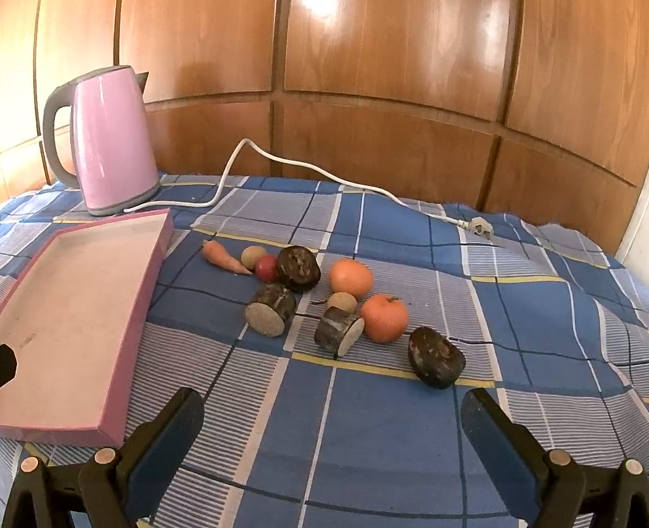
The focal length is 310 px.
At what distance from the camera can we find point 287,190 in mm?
501

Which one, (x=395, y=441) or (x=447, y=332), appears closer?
(x=395, y=441)

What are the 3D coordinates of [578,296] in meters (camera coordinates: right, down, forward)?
(0.300, 0.029, 0.280)

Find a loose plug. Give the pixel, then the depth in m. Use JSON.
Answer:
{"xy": [479, 227], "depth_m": 0.414}

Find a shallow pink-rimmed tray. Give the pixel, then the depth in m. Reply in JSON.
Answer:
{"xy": [145, 293], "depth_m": 0.240}

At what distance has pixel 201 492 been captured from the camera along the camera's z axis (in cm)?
13.0

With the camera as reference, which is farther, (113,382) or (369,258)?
(369,258)

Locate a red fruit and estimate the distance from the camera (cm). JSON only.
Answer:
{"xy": [267, 268], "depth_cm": 29.6}

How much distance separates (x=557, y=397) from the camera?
0.196 meters

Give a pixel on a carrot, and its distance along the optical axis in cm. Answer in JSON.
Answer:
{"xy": [223, 257], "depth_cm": 31.2}

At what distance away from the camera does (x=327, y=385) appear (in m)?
0.208

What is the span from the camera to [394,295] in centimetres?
30.5

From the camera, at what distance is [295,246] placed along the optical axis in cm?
29.8

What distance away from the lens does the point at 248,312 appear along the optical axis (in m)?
0.236

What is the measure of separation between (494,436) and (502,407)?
0.156 meters

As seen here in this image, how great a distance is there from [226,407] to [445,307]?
22.2 cm

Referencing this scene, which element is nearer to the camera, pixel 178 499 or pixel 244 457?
pixel 178 499

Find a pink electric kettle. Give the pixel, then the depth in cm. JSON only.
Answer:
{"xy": [112, 142], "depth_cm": 38.1}

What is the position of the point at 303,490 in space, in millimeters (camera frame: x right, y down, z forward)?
(-12, 124, 139)

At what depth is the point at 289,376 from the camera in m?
0.212

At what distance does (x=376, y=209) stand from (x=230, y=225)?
202 mm

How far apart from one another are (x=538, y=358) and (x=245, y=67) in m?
0.600
